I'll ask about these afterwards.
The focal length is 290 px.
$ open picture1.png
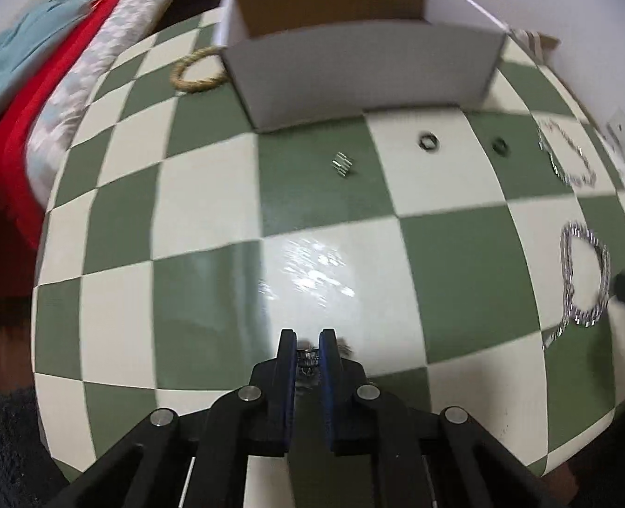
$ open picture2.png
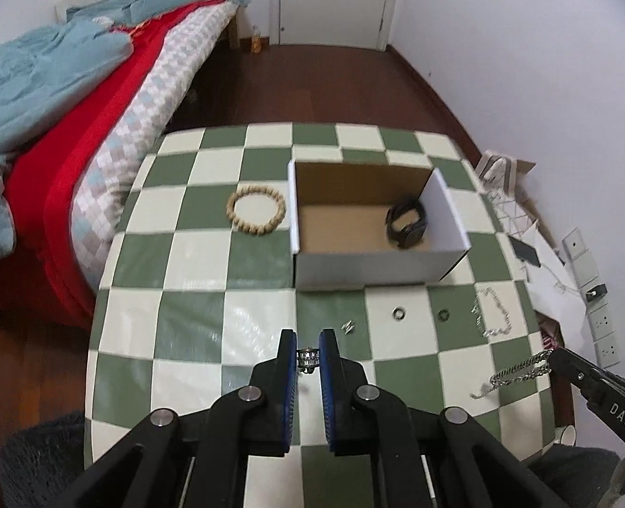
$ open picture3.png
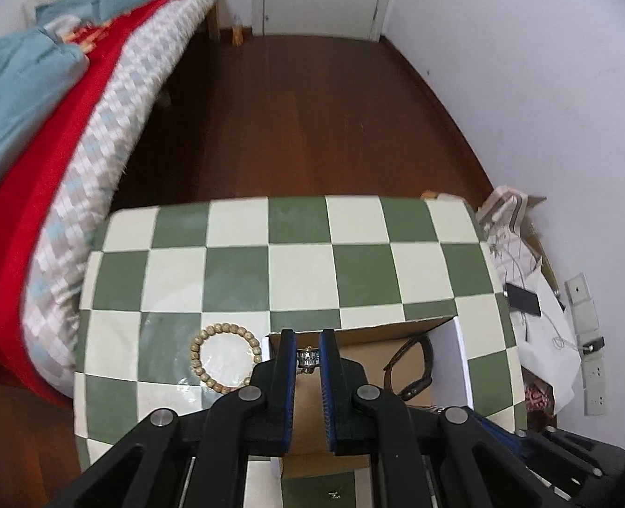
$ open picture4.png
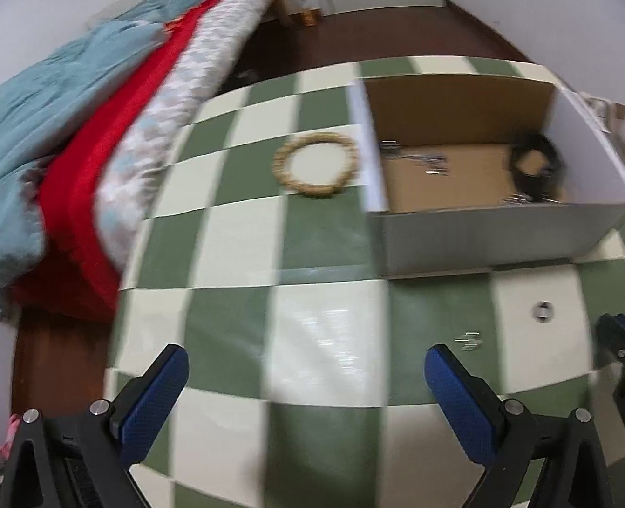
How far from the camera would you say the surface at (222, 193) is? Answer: Around 255 millimeters.
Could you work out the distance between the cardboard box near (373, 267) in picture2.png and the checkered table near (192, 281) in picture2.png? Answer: Around 195 millimeters.
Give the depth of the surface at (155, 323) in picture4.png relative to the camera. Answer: Around 210 millimeters.
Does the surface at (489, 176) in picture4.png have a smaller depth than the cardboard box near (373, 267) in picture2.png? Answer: Yes.
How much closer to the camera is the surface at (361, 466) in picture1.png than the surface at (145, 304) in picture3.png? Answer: 170 millimeters.
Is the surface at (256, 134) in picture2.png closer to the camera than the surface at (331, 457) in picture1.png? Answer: No.
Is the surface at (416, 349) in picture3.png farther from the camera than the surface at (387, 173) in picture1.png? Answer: Yes.
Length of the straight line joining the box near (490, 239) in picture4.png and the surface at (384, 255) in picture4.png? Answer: Around 61 millimeters.
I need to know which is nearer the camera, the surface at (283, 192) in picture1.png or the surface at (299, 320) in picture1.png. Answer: The surface at (299, 320) in picture1.png.
